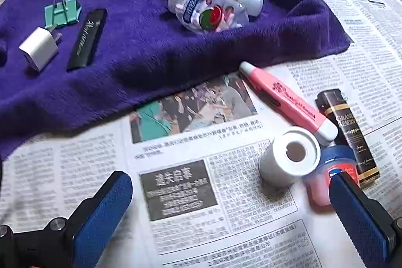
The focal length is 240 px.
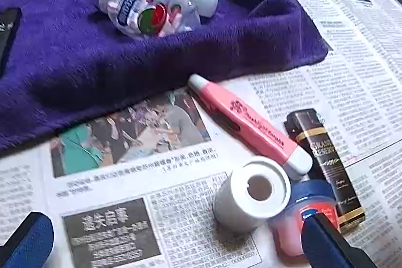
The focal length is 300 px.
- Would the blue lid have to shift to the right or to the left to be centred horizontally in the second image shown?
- Left.
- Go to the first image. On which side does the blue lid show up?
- Right.
